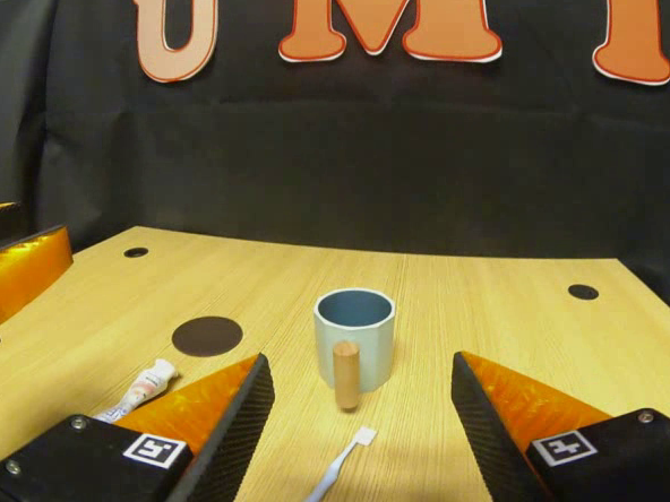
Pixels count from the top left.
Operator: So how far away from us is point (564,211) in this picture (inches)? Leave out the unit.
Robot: 22.0
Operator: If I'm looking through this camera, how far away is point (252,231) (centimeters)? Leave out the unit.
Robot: 80.8
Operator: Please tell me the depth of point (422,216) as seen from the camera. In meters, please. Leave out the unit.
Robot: 0.658
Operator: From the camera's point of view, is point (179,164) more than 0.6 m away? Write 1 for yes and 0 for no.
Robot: 1
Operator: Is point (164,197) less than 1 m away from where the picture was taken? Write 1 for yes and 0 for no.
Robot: 1
